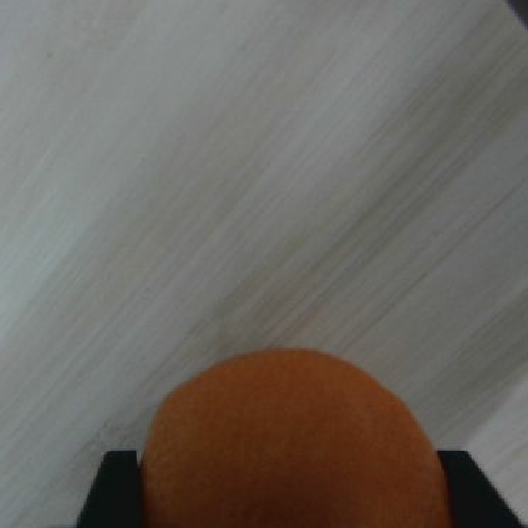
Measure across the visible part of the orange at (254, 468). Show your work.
Real size ≈ 5.6 cm
Edge pixels: (141, 468), (440, 468)
Apparent size = 440 - 141 = 299 px
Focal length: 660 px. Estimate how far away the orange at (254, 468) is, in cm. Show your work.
Distance = focal length · real size / apparent size = 660 · 5.6 / 299 = 12.4 cm
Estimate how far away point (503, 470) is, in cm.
19.3
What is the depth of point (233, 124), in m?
0.155
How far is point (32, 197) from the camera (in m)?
0.165
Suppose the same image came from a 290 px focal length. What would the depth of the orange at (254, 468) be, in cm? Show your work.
Distance = focal length · real size / apparent size = 290 · 5.6 / 299 = 5.4 cm
